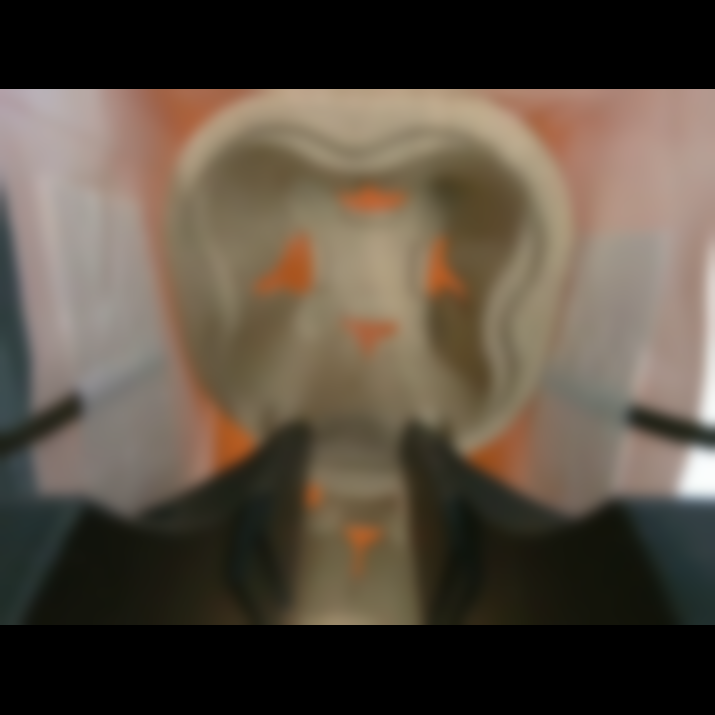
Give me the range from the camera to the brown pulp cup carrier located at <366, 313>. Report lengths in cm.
16.4 cm
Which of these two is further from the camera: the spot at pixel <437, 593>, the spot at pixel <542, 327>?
the spot at pixel <542, 327>
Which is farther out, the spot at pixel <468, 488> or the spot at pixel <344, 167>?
the spot at pixel <344, 167>
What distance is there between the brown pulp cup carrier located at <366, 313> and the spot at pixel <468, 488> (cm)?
8.9 cm
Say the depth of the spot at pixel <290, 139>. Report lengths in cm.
10.5 cm
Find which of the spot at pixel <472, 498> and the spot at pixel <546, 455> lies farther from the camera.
the spot at pixel <546, 455>
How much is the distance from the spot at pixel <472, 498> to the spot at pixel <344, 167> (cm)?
7.9 cm
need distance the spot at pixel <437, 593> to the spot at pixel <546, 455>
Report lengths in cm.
14.6 cm
